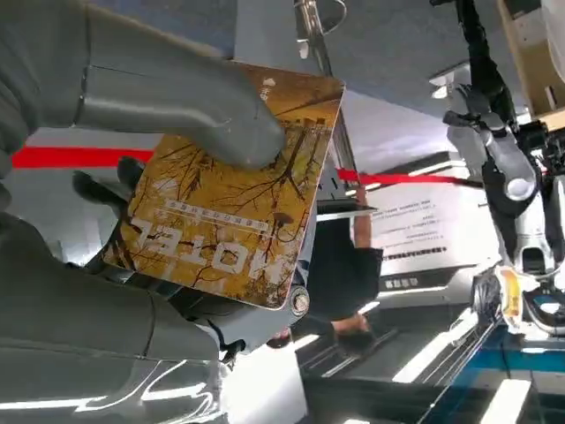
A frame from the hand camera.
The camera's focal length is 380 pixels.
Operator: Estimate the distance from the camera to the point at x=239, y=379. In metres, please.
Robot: 3.31 m
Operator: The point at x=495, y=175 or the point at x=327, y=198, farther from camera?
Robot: The point at x=495, y=175
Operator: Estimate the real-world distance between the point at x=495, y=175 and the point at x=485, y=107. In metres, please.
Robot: 0.28 m
